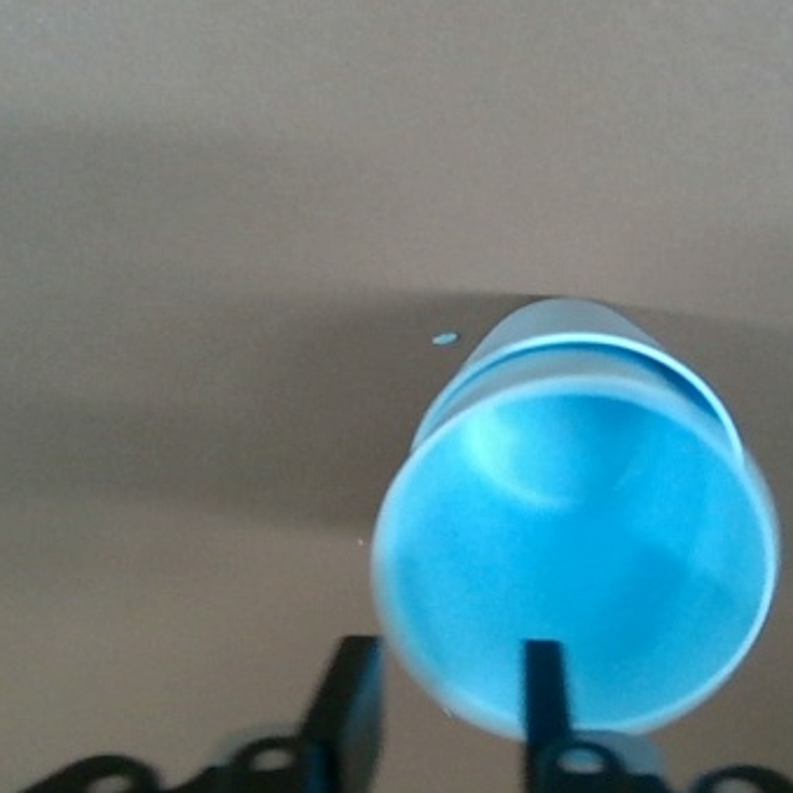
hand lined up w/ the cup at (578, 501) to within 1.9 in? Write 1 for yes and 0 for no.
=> 1
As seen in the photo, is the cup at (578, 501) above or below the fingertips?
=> above
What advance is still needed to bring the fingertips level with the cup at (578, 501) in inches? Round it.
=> ~5 in
